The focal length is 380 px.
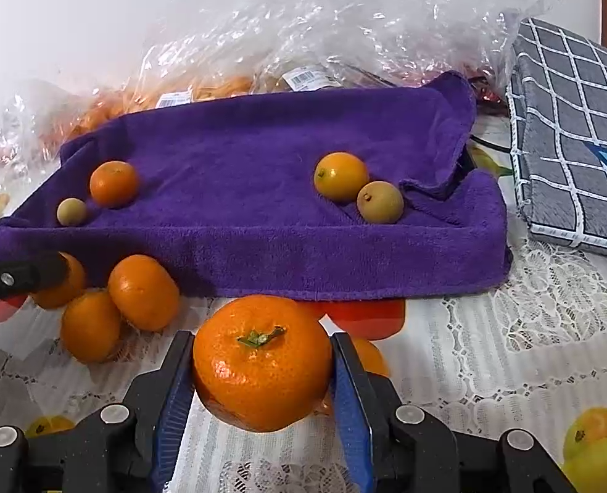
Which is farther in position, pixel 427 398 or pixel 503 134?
pixel 503 134

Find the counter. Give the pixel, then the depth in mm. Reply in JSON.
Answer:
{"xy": [533, 369], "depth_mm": 142}

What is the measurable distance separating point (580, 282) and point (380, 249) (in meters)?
0.12

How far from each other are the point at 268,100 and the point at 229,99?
3.9 centimetres

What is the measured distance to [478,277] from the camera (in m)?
0.17

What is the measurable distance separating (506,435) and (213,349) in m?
0.08

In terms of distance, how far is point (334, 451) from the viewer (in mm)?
131

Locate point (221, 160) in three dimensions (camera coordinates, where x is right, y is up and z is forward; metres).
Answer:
(-0.070, 0.074, 0.315)

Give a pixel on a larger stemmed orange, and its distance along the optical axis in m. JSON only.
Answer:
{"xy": [263, 363], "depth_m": 0.096}

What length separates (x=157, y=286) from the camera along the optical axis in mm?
170

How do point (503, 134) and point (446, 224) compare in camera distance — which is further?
point (503, 134)

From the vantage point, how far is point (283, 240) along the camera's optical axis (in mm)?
176

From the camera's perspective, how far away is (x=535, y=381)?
138 mm

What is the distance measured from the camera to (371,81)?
0.35 m

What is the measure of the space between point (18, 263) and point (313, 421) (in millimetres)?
156

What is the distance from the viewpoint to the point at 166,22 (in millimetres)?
400

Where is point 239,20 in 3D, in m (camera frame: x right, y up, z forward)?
(-0.073, 0.278, 0.404)

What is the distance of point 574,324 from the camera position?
0.15 m

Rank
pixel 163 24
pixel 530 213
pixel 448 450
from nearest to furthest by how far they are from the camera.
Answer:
1. pixel 448 450
2. pixel 530 213
3. pixel 163 24
